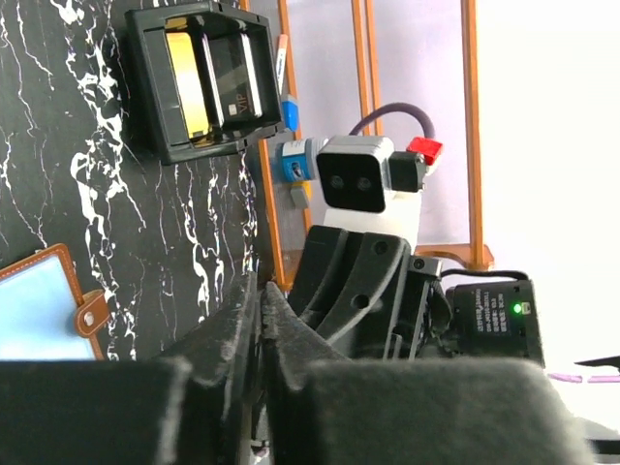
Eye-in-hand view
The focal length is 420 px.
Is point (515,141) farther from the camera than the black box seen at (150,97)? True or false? true
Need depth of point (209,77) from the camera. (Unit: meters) 0.399 meters
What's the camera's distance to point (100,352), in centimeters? 28.6 centimeters
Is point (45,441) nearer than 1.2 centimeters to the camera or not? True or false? false
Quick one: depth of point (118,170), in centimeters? 32.3 centimeters
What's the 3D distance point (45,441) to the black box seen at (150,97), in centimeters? 33.8 centimeters
